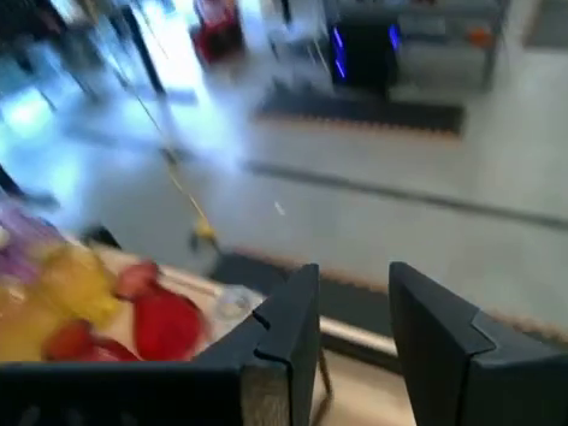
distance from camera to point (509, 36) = 3249 mm.
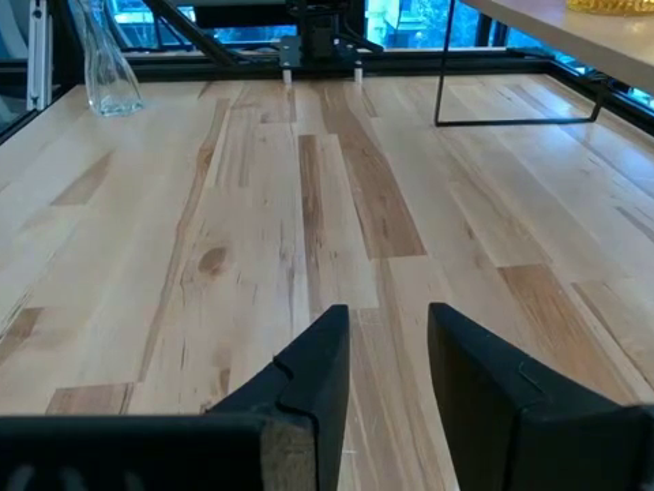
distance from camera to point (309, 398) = 62 mm.
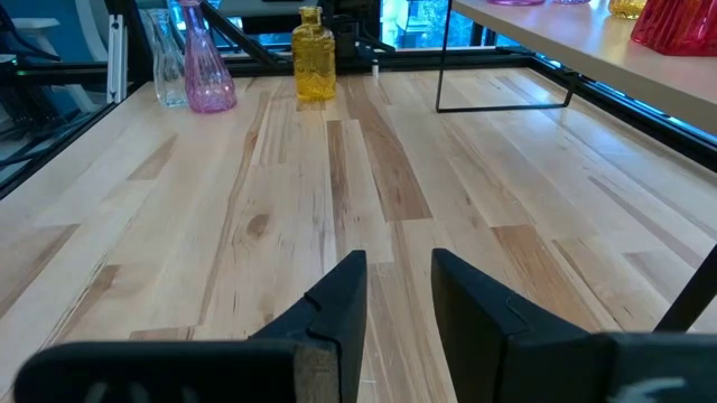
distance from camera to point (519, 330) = 61 mm.
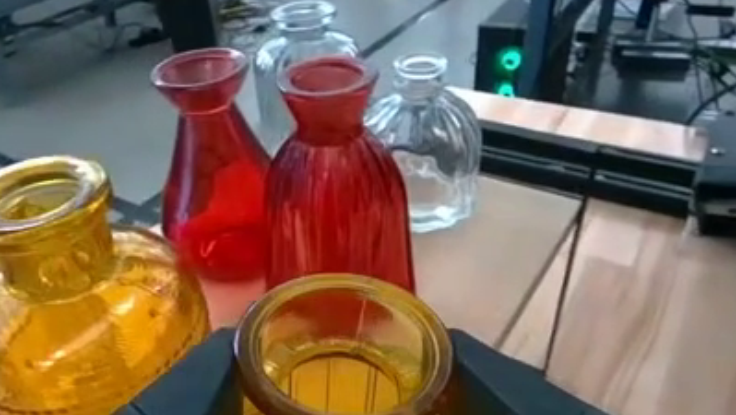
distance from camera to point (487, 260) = 302 mm.
